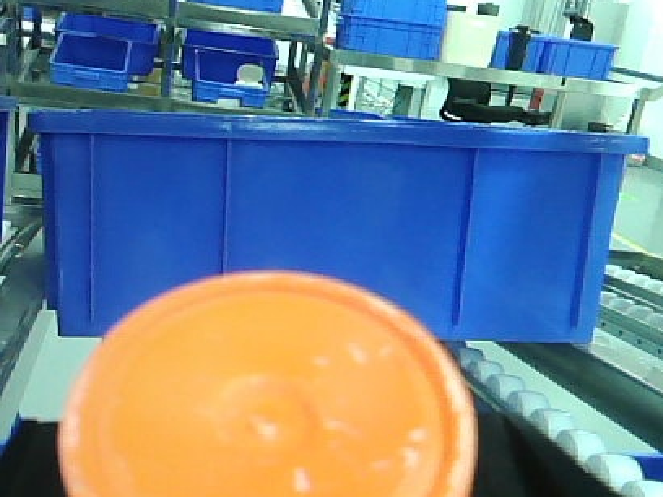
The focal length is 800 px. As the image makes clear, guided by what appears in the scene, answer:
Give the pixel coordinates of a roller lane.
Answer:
(616, 457)

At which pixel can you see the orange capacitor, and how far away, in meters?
(267, 442), 0.082 meters

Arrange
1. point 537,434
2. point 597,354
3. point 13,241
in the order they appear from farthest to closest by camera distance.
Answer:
point 13,241 > point 597,354 > point 537,434

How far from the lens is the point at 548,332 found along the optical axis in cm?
66.7

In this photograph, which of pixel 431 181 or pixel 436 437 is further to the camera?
pixel 431 181

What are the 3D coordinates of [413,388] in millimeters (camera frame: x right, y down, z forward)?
(9, 15, 89)

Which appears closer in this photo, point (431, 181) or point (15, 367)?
point (15, 367)

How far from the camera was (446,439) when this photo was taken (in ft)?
0.277

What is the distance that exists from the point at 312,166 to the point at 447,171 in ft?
0.341

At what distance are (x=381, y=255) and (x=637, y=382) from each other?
20.7 cm

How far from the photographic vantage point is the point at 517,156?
0.625 m

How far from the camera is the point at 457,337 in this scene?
2.148ft

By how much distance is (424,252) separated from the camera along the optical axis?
2.075ft

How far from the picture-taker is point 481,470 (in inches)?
3.94

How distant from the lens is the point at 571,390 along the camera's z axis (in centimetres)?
66.0

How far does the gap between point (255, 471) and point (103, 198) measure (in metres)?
0.516

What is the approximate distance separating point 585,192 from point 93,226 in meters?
0.376

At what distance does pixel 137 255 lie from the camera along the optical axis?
0.587m

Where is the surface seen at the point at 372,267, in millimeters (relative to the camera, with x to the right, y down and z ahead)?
(32, 14, 627)

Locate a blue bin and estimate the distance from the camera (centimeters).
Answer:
(340, 229), 61.3 centimeters
